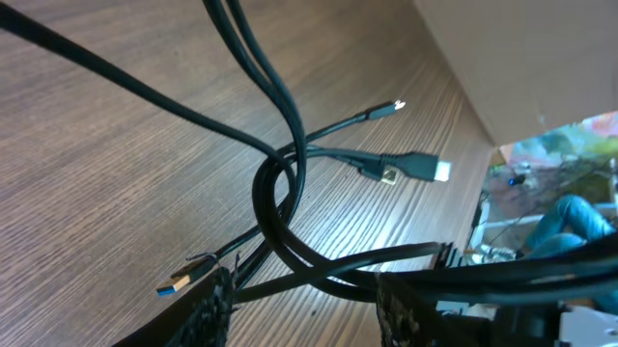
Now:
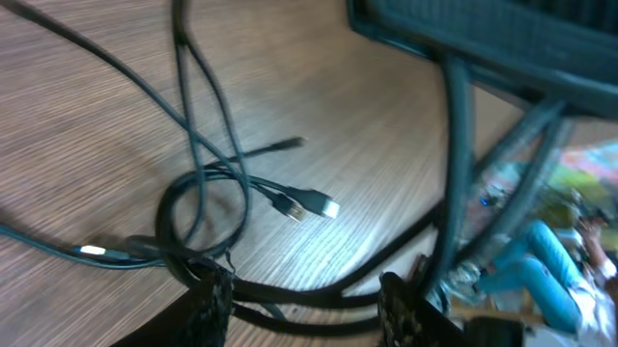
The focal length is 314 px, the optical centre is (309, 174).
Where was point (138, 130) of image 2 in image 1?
[137, 154]
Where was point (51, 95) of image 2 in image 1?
[52, 132]
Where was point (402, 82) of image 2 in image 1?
[400, 71]
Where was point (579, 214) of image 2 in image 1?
[615, 181]
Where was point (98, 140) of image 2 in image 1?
[100, 168]
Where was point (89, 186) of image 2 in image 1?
[96, 213]
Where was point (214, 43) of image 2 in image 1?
[202, 61]
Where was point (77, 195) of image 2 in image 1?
[86, 222]
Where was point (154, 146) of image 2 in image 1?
[154, 167]
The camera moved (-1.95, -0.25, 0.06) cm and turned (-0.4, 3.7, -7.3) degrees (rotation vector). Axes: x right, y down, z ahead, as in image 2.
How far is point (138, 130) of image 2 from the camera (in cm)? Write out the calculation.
Same point in image 1: (137, 154)
Lens distortion: small
With the camera's turn undone = (137, 154) rotated by (0.4, -3.7, 7.3) degrees = (114, 127)
Parallax in x = 114 - 138 = -24 px
Pixels from centre = 114 - 309 = -195 px
Depth = (focal length * move right - pixels from centre * move ahead) / parallax = (314 * (-1.95) - (-195) * 0.06) / (-24) = (-612.3 - (-11.7)) / (-24) = -600.6 / (-24) = 25.0 cm
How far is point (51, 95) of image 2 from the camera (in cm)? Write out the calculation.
Same point in image 1: (52, 132)
Lens distortion: small
With the camera's turn undone = (52, 132) rotated by (0.4, -3.7, 7.3) degrees = (24, 92)
Parallax in x = 24 - 51 = -27 px
Pixels from centre = 24 - 309 = -285 px
Depth = (focal length * move right - pixels from centre * move ahead) / parallax = (314 * (-1.95) - (-285) * 0.06) / (-27) = (-612.3 - (-17.1)) / (-27) = -595.2 / (-27) = 22.0 cm
